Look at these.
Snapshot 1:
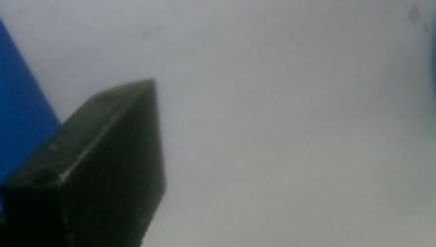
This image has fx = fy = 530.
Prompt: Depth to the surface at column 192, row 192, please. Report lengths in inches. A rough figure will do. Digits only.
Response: 12

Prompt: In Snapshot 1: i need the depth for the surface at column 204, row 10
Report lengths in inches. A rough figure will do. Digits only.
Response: 11

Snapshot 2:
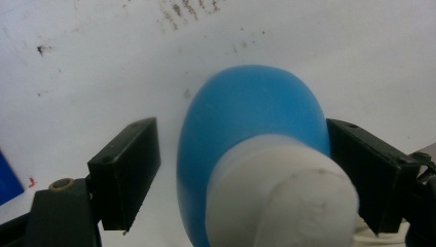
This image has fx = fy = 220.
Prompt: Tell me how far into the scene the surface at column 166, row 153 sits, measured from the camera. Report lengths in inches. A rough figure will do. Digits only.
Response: 9

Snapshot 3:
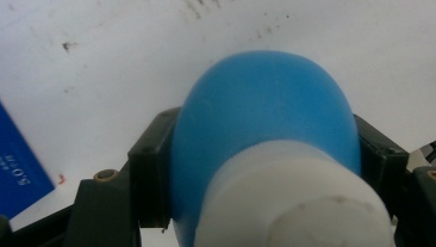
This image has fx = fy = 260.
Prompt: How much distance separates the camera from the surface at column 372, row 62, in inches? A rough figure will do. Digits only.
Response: 10

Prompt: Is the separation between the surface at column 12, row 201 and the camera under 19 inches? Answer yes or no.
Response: Yes.

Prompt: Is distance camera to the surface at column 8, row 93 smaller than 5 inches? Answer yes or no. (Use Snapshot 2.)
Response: No.

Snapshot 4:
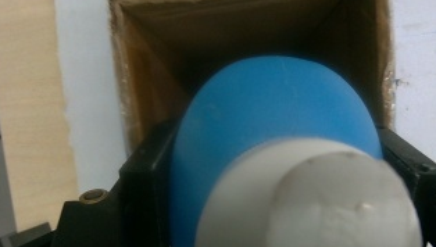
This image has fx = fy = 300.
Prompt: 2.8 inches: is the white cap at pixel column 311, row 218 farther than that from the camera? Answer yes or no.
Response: No.

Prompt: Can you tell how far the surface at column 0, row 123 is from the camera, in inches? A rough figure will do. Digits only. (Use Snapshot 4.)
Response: 13

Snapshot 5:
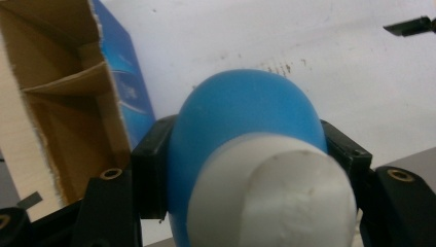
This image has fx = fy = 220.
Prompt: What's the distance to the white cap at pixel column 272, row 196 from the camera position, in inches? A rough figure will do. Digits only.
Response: 2

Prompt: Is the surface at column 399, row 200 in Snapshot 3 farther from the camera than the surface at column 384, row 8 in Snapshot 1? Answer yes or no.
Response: No.

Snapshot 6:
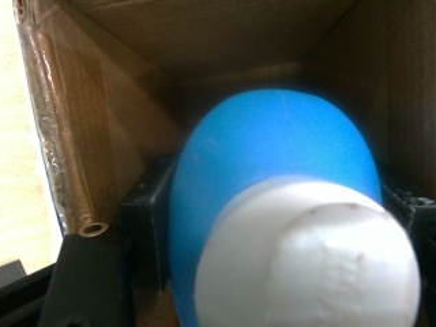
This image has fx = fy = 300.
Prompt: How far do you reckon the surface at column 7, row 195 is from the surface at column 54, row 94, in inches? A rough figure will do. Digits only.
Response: 10

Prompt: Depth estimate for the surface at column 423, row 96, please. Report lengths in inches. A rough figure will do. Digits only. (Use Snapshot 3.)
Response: 10

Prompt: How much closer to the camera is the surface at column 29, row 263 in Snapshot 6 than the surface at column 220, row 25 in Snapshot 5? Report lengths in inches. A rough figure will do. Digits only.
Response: 5

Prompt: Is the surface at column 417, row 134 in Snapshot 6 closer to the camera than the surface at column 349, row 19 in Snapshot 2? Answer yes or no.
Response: Yes.

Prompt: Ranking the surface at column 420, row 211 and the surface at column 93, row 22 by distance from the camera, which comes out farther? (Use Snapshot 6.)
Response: surface at column 93, row 22

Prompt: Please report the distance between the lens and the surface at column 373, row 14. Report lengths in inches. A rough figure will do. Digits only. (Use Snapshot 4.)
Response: 4

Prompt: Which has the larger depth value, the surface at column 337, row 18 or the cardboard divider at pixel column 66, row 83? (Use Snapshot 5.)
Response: surface at column 337, row 18

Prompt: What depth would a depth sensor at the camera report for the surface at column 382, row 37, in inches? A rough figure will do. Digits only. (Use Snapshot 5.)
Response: 17

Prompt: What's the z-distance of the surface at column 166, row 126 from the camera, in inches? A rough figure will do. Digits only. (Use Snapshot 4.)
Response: 4

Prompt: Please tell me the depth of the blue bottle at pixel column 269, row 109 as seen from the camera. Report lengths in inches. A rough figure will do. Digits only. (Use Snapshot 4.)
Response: 3

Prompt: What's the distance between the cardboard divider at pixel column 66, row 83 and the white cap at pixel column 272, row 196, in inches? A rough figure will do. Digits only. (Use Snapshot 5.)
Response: 11

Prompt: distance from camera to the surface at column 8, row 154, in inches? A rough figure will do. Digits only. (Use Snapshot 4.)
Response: 13

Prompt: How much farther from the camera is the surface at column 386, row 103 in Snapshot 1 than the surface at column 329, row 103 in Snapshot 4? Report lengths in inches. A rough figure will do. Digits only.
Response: 8

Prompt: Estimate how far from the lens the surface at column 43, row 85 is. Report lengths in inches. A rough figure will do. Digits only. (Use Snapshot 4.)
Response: 12

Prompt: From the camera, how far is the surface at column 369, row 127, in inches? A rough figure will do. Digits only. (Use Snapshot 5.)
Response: 17

